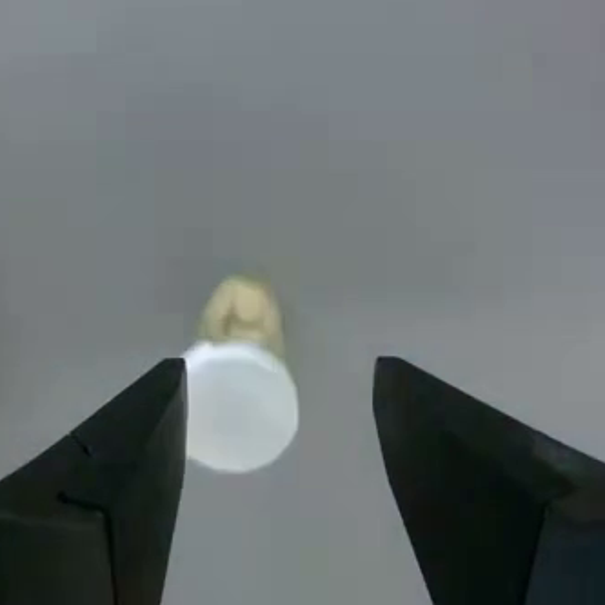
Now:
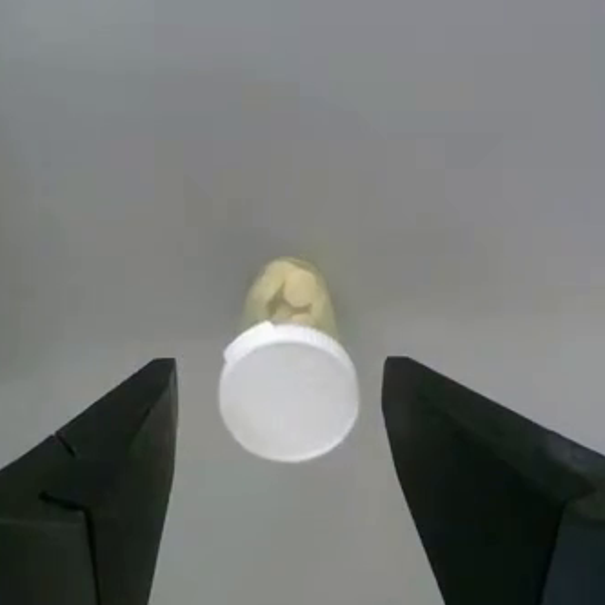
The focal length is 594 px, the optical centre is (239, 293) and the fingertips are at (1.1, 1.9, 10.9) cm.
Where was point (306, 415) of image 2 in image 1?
[252, 428]
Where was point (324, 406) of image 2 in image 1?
[268, 419]
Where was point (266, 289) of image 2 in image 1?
[218, 307]
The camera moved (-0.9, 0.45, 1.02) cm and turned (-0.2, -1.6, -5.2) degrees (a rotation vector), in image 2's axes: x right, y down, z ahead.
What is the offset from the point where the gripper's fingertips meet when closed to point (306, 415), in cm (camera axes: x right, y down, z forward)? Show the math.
Same point in image 1: (252, 428)
Lens distortion: small
With the camera's turn undone = (252, 428) rotated by (0.2, 1.6, 5.2) degrees = (256, 427)
Shift in x = 256 - 306 = -50 px
Pixels from centre = 256 - 239 = 17 px
Depth = (focal length * move right - pixels from centre * move ahead) / shift = (594 * (-0.9) - 17 * 1.02) / (-50) = (-534.6 - 17.34) / (-50) = -551.94 / (-50) = 11.0 cm
Right of the camera = (x - centre x) * depth / focal length = (306 - 239) * 11.0 / 594 = 1.2 cm
Down from the camera = (y - centre y) * depth / focal length = (415 - 293) * 11.0 / 594 = 2.3 cm
From the fingertips = (right, down, depth) - fingertips = (1.2, 2.3, 11.0) - (1.1, 1.9, 10.9) = (0.1, 0.4, 0.1) cm
Between the fingers? yes
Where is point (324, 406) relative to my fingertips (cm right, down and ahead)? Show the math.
Same point in image 1: (268, 419)
Lens distortion: small
With the camera's turn undone = (268, 419) rotated by (0.2, 1.6, 5.2) degrees = (273, 420)
Shift in x = 273 - 324 = -51 px
Pixels from centre = 273 - 239 = 34 px
Depth = (focal length * move right - pixels from centre * move ahead) / shift = (594 * (-0.9) - 34 * 1.02) / (-51) = (-534.6 - 34.68) / (-51) = -569.28 / (-51) = 11.2 cm
Right of the camera = (x - centre x) * depth / focal length = (324 - 239) * 11.2 / 594 = 1.6 cm
Down from the camera = (y - centre y) * depth / focal length = (406 - 293) * 11.2 / 594 = 2.1 cm
From the fingertips = (right, down, depth) - fingertips = (1.6, 2.1, 11.2) - (1.1, 1.9, 10.9) = (0.5, 0.2, 0.3) cm
Between the fingers? yes
